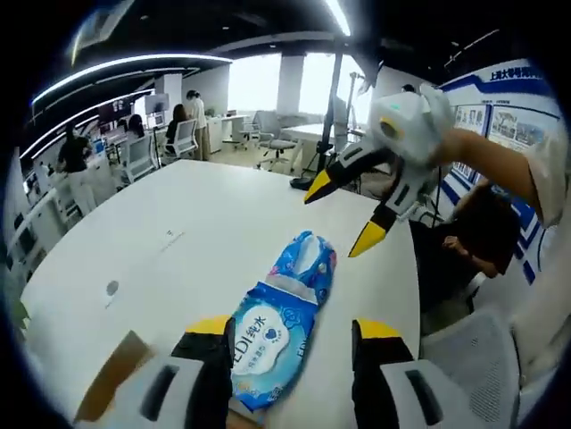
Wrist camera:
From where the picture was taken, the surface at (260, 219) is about 19 in away.
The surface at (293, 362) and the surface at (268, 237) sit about 11 in from each other.
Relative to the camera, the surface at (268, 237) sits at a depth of 17 in.
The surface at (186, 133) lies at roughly 85 in from the camera.
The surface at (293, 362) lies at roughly 8 in from the camera.
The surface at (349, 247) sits 17 in from the camera.
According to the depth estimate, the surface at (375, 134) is 7 in from the camera.
